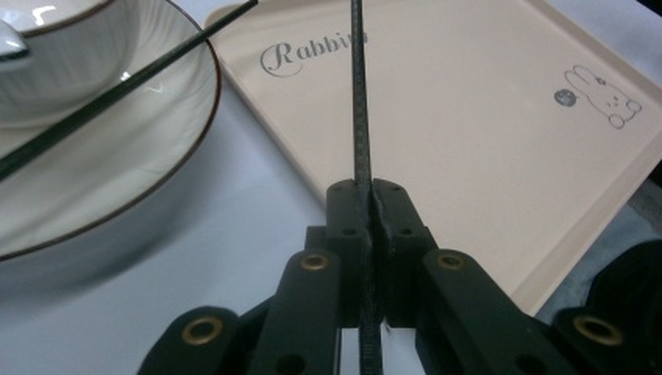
1. Let me know the depth of the spot at pixel (x=658, y=149). In cm, please. A rough figure will do.
around 29 cm
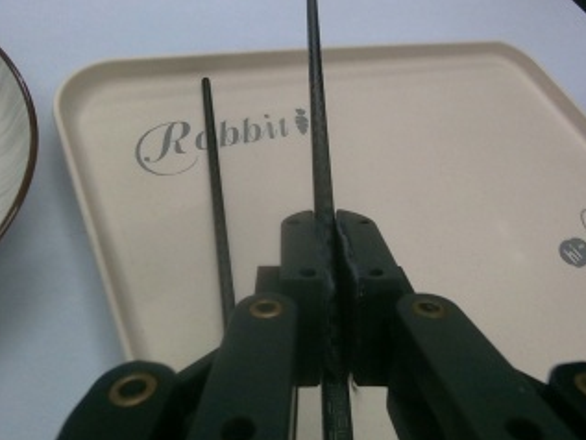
2. Let me know the depth of the tray at pixel (x=450, y=137). In cm, please. A rough figure will do.
around 27 cm
